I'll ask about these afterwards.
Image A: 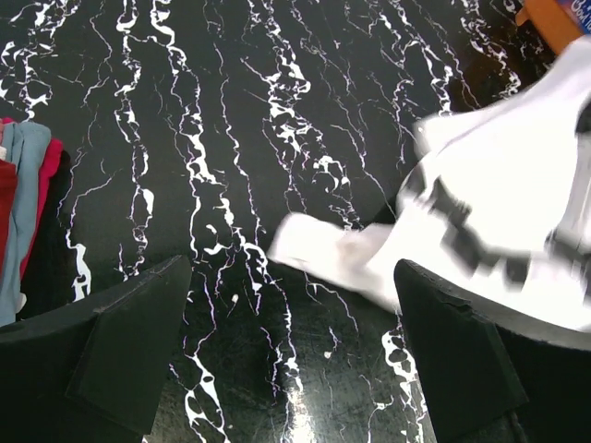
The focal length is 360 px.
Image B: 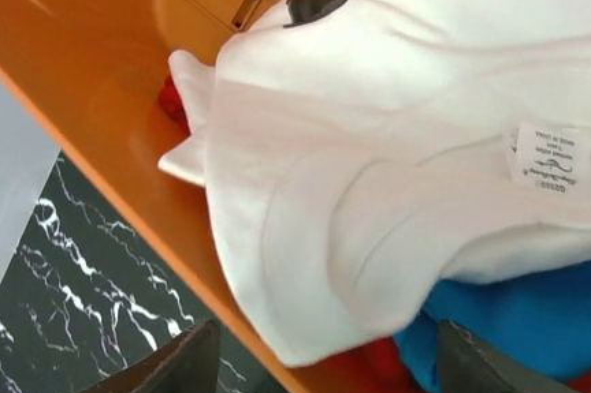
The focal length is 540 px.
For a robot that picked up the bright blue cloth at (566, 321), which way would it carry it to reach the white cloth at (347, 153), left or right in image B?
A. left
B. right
A
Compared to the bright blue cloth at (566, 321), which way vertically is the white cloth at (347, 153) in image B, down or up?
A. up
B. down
A
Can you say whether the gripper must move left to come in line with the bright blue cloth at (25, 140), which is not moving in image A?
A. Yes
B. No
A
